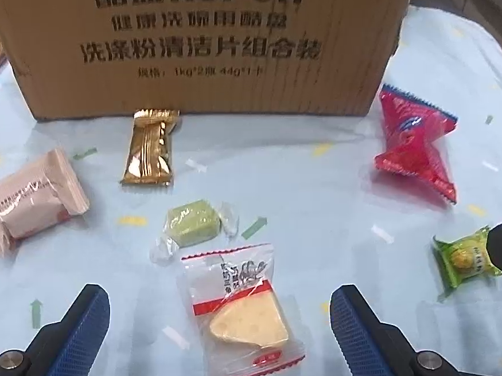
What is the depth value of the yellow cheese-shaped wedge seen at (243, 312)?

14.7 cm.

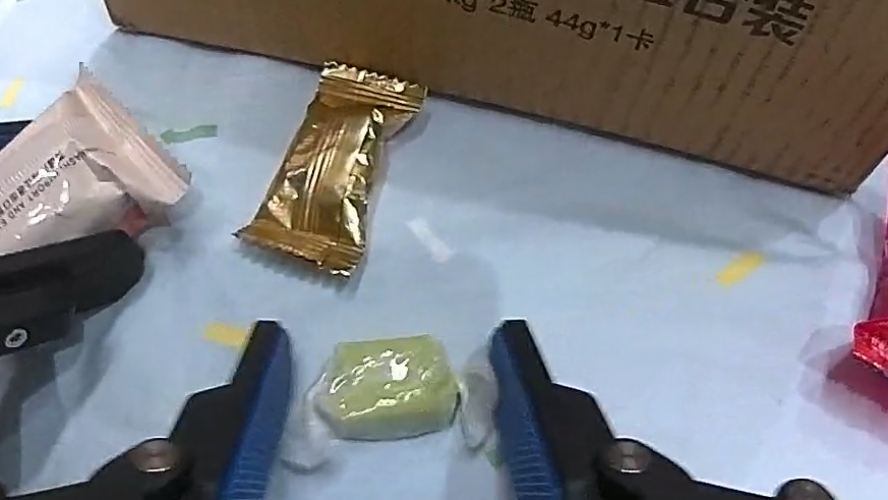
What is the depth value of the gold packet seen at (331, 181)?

14.5 cm.

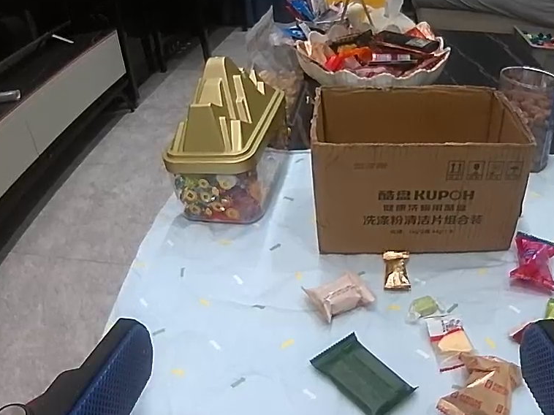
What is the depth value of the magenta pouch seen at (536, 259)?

47.2 cm.

